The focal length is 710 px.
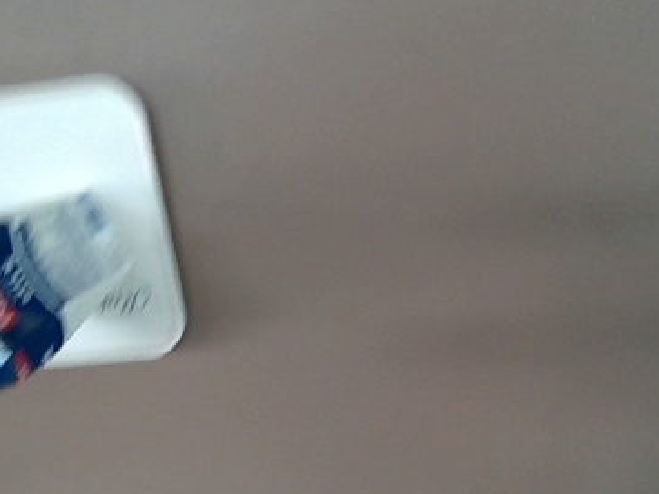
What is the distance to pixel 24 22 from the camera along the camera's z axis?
0.528m

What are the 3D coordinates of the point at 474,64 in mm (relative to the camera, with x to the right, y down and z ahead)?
(102, -126, 505)

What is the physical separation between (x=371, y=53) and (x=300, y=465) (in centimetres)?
34.6

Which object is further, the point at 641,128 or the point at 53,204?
the point at 53,204

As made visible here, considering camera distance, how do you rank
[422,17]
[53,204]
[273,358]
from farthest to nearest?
[273,358] → [53,204] → [422,17]

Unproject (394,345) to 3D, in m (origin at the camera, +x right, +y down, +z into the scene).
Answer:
(0.053, 0.081, 0.566)

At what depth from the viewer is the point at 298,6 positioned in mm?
506

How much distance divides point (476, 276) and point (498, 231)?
0.128 ft

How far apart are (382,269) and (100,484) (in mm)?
332

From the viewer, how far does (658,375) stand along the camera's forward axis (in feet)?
1.808

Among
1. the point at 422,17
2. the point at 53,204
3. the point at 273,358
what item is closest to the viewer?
the point at 422,17

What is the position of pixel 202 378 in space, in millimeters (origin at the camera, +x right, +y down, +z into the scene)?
(-108, 112, 591)

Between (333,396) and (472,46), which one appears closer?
(472,46)

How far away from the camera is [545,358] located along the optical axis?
1.826 ft

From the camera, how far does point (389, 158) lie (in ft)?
1.731

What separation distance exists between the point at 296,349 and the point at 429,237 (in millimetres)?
143

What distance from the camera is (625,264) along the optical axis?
0.531m

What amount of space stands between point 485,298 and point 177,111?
0.274 metres

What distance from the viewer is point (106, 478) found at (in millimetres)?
627

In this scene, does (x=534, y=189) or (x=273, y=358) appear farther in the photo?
(x=273, y=358)

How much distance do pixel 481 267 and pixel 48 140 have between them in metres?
0.347

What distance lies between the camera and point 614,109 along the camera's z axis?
1.651ft

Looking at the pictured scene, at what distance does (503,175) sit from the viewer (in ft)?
1.713
